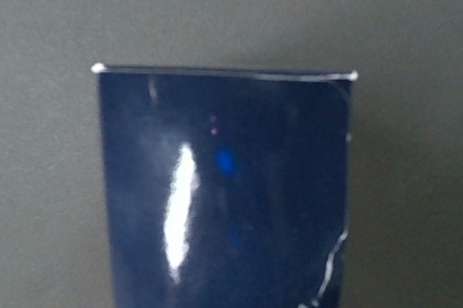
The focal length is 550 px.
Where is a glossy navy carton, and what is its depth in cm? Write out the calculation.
Pixel: (226, 162)
Opposite edges: (113, 260), (341, 268)
Span in pixels = sqrt((341 - 113)^2 + (268 - 260)^2) = 228 px
Physical span ≈ 4.1 cm
Depth = focal length * physical span / span in pixels = 550 * 4.1 / 228 = 9.9 cm
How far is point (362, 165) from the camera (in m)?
0.203
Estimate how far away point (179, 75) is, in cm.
9.2
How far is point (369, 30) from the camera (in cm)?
19.7
